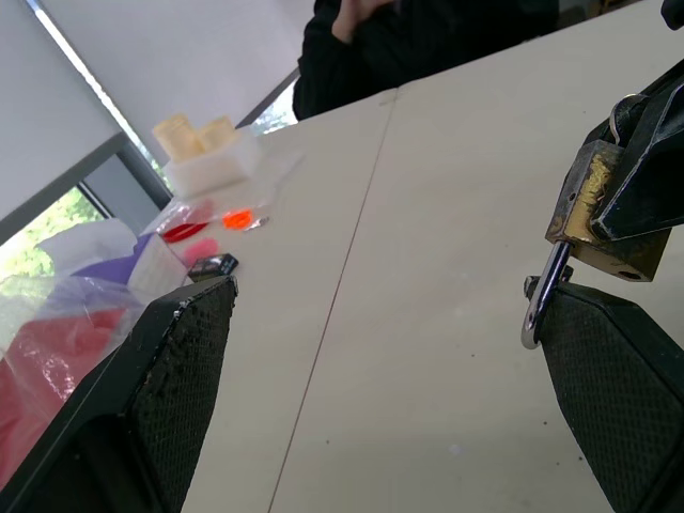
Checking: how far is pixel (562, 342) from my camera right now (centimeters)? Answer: 9 cm
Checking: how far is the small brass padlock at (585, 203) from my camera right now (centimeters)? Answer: 9 cm
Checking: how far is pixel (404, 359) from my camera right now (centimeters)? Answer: 25 cm
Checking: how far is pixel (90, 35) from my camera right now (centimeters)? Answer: 82 cm
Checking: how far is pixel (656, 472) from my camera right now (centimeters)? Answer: 6 cm
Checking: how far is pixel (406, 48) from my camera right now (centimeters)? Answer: 89 cm
